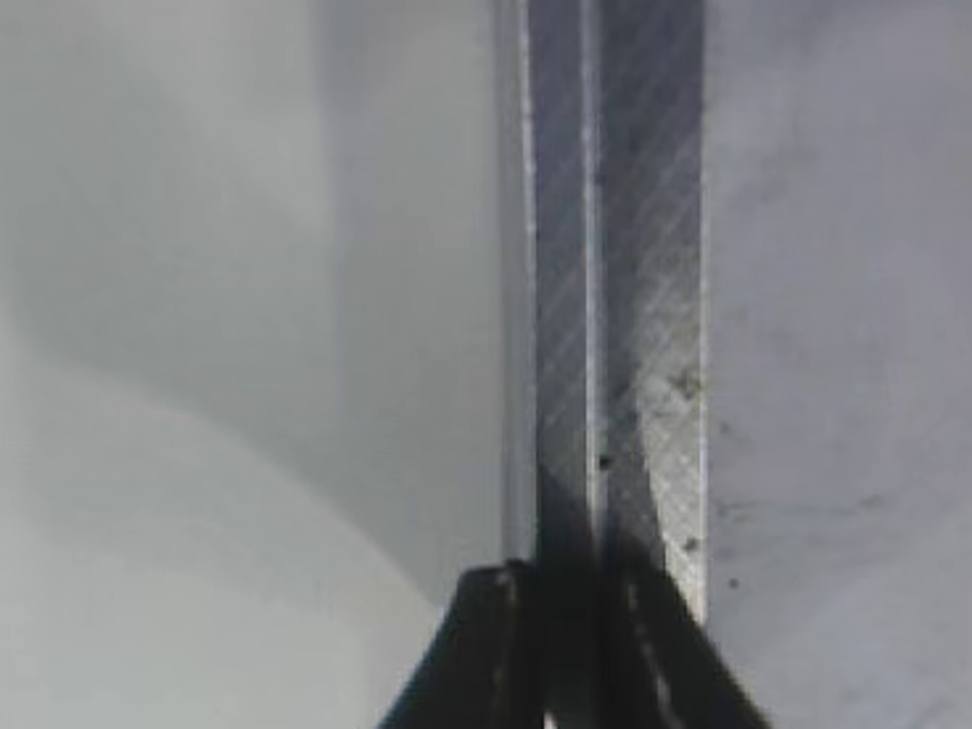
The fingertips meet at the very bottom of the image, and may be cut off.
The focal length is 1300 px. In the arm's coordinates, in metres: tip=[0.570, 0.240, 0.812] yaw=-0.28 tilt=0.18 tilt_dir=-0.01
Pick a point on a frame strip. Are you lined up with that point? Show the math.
Frame strip: pixel (571, 585)
Spot straight below the gripper: (547, 621)
Offset right in the image: about 0.001 m
Offset up in the image: about 0.009 m
Image right, in the arm's axes = (cos(yaw), sin(yaw)) = (cos(-0.28), sin(-0.28)) = (0.961, -0.276)
Image up, in the arm's axes = (-sin(yaw), cos(yaw)) = (0.276, 0.961)
Move = offset right * image right + offset up * image up = 0.001 * (0.961, -0.276) + 0.009 * (0.276, 0.961) = (0.003, 0.008) m
Target = tip + move = (0.570, 0.240) + (0.003, 0.008) = (0.573, 0.248) m
Distance to move = sqrt(0.003^2 + 0.008^2) = 0.009 m
Lined up (within 0.02 m)? 0.009 < 0.02, so yes
